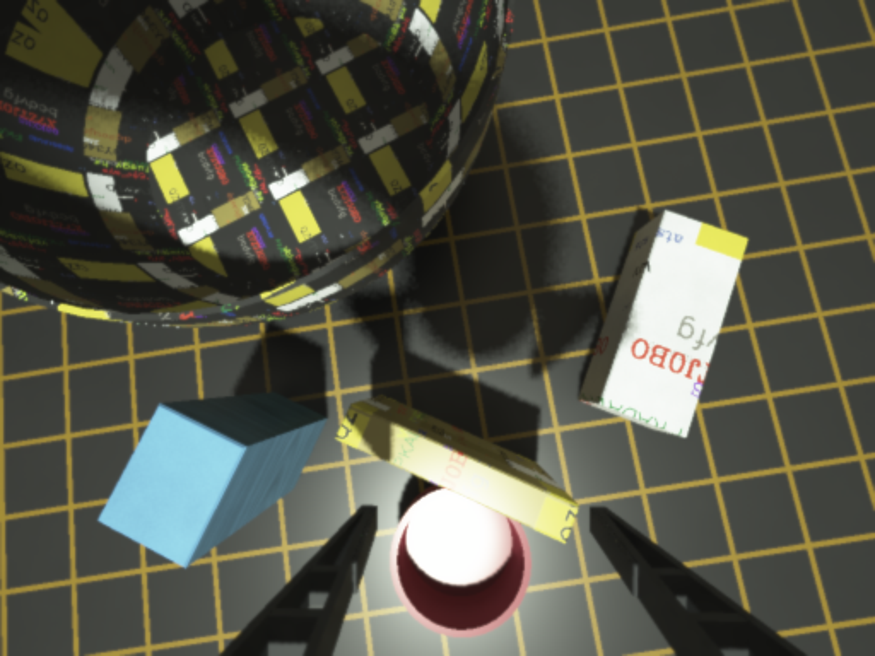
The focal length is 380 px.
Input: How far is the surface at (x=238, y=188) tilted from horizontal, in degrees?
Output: 0
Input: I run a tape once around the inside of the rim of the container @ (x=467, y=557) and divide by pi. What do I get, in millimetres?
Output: 61
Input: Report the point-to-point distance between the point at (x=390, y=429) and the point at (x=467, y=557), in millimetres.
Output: 106
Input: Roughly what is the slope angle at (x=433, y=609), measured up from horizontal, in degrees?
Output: 86
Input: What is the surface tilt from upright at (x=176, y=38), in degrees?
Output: 37
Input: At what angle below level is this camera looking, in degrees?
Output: 83
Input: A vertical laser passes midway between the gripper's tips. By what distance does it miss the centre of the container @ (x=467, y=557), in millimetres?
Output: 46
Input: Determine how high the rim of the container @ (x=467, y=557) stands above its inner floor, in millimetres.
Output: 23
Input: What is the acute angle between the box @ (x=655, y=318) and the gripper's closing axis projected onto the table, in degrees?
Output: 69
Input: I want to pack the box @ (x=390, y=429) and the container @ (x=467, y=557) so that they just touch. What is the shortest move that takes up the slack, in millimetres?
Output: 5
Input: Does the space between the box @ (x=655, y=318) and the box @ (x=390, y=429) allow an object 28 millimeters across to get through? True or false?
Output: true
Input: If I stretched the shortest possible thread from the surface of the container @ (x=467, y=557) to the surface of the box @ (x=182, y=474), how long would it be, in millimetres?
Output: 61
